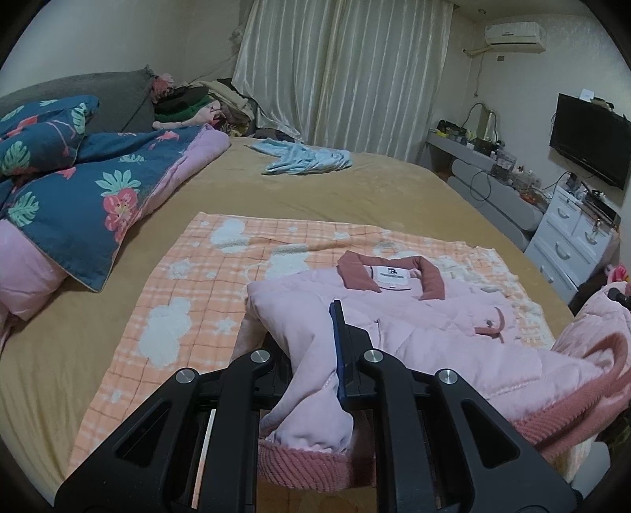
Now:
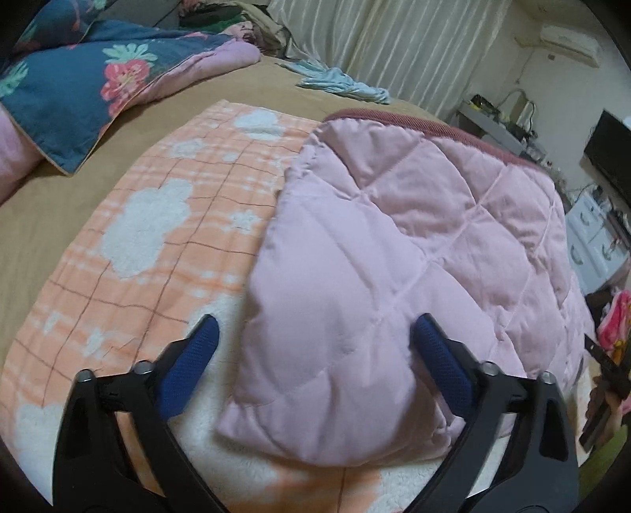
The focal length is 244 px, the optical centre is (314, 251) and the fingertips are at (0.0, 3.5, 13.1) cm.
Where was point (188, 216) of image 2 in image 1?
[191, 325]
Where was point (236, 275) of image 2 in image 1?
[224, 361]
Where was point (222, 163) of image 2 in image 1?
[206, 281]
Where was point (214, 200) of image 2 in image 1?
[205, 312]
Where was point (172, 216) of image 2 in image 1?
[181, 326]
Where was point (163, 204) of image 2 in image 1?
[173, 317]
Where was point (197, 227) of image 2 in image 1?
[198, 332]
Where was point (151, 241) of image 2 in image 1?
[171, 343]
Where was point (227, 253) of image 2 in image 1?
[217, 349]
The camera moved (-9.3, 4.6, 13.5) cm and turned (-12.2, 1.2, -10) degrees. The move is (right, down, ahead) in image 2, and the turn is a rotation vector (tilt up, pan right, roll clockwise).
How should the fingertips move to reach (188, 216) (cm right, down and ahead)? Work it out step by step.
In image 1: (191, 325)
Lens distortion: too large to triangulate
Estimated depth ≈ 22.7 cm
Right of the camera ≈ -13.1 cm
Down from the camera ≈ -3.6 cm
Offset = (right, down, depth) - fingertips = (-13.1, -3.6, 22.7) - (0.0, 3.5, 13.1) = (-13.1, -7.1, 9.6) cm
Would closing now pinch that exact spot? no
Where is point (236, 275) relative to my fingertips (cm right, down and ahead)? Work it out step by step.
In image 1: (224, 361)
Lens distortion: too large to triangulate
Estimated depth ≈ 19.9 cm
Right of the camera ≈ -6.6 cm
Down from the camera ≈ 2.0 cm
Offset = (right, down, depth) - fingertips = (-6.6, 2.0, 19.9) - (0.0, 3.5, 13.1) = (-6.6, -1.5, 6.8) cm
Would closing now pinch that exact spot? no
